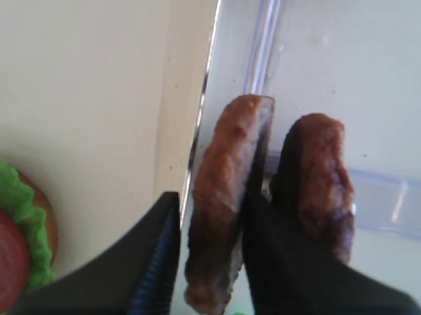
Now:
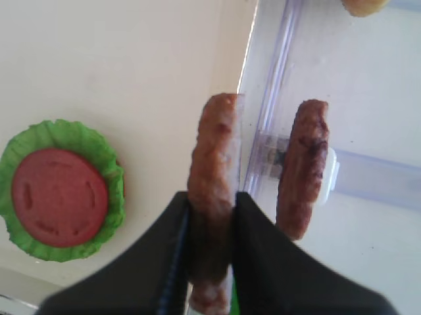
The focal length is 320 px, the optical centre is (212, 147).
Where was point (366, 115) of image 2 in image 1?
[388, 119]
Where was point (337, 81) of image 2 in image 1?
[347, 70]
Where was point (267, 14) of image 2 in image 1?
out of view
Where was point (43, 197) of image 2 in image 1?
out of view
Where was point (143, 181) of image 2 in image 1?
[81, 218]
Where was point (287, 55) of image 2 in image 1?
[274, 34]
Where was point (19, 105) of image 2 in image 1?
out of view
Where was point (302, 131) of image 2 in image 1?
[309, 188]
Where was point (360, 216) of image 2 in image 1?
[378, 253]
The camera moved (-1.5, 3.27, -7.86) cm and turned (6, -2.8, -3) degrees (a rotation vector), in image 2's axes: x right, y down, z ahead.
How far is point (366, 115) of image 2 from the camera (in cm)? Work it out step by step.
In image 1: (388, 119)
Lens distortion: small
With the camera's turn undone = (388, 119) rotated by (-6, 2.8, 3) degrees = (409, 162)
Parallax in y = 162 − 115 = 47 px
Pixels from centre = 162 − 147 = 15 px
Depth = (focal length × move down − pixels from centre × move ahead) ÷ parallax = (320 × 3.27 − 15 × (-7.86)) ÷ 47 = (1046.4 − (-117.9)) ÷ 47 = 1164.3 ÷ 47 = 24.8 cm
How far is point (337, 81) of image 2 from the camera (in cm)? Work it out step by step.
In image 1: (347, 70)
Lens distortion: small
With the camera's turn undone = (347, 70) rotated by (-6, 2.8, 3) degrees = (366, 111)
Parallax in y = 111 − 81 = 30 px
Pixels from centre = 111 − 147 = -36 px
Depth = (focal length × move down − pixels from centre × move ahead) ÷ parallax = (320 × 3.27 − (-36) × (-7.86)) ÷ 30 = (1046.4 − 282.96) ÷ 30 = 763.44 ÷ 30 = 25.4 cm
